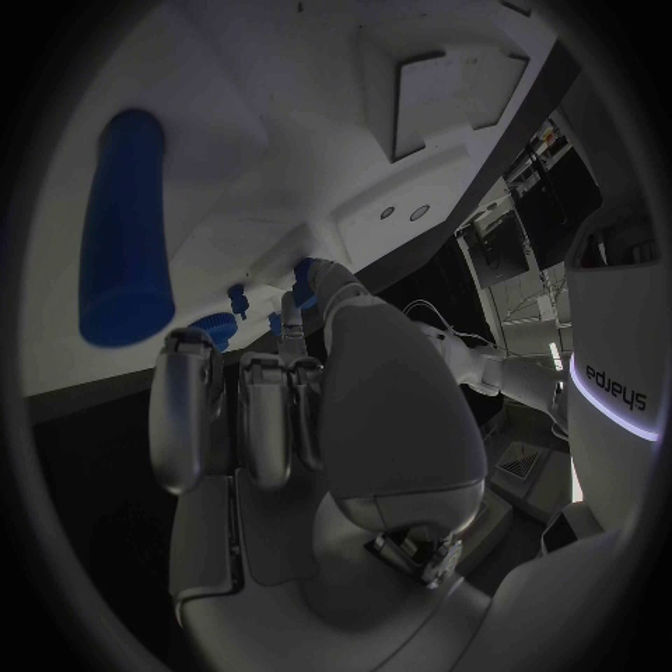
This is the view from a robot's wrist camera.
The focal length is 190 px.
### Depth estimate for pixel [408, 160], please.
3.8 in.

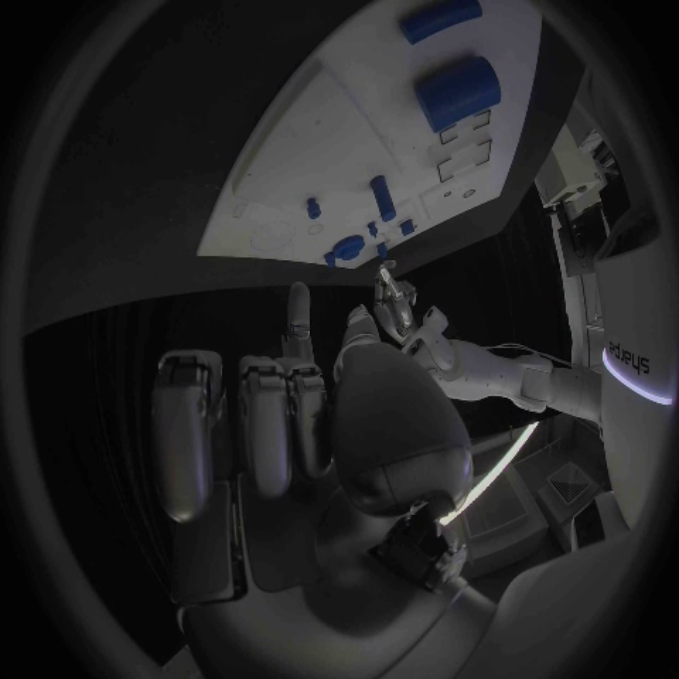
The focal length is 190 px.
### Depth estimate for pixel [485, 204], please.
11.6 in.

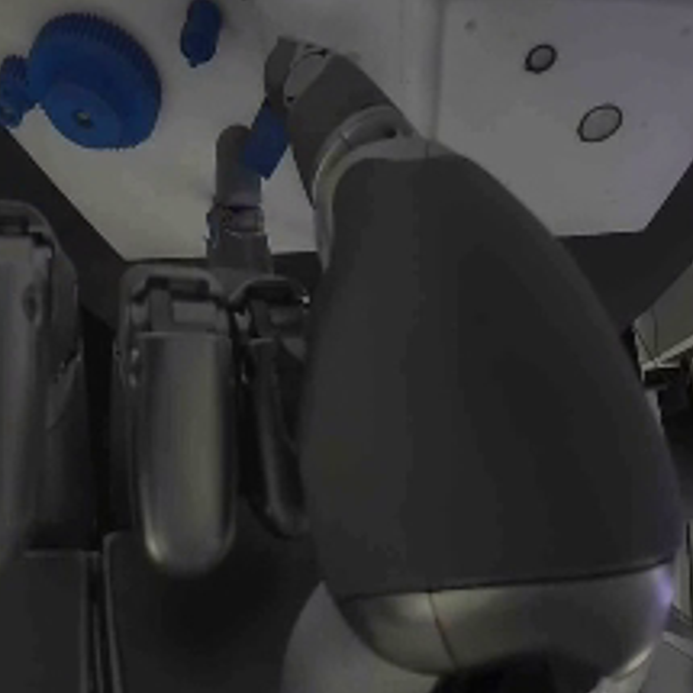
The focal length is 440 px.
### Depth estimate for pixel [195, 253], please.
11.3 in.

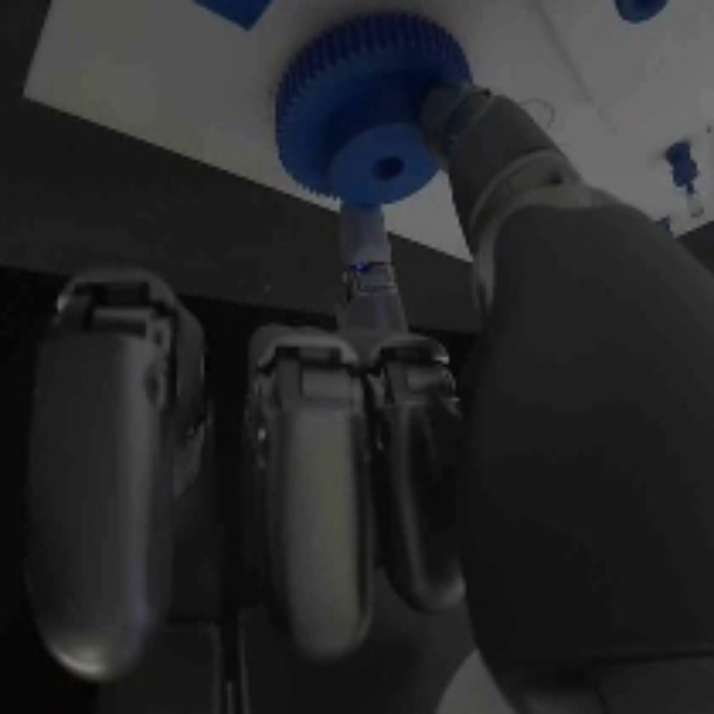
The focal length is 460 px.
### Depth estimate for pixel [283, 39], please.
4.3 in.

